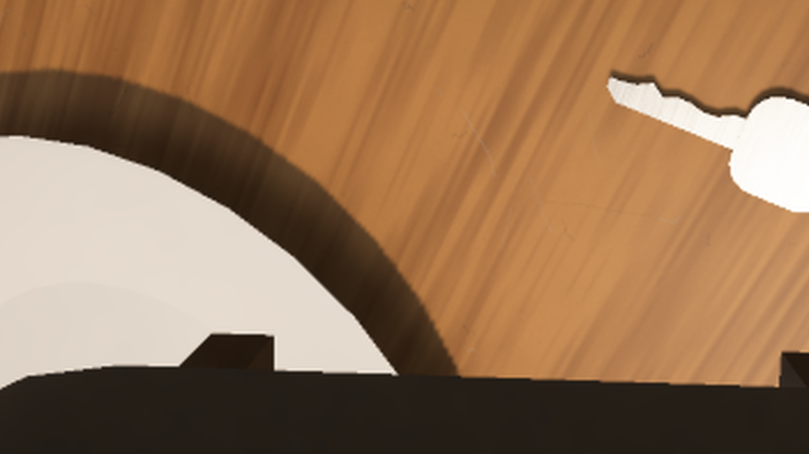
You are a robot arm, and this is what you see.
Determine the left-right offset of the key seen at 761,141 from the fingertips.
5 cm to the right.
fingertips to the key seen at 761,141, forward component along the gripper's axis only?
9 cm.
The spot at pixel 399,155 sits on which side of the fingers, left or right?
Left.
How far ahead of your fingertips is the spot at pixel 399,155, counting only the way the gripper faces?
12 cm.
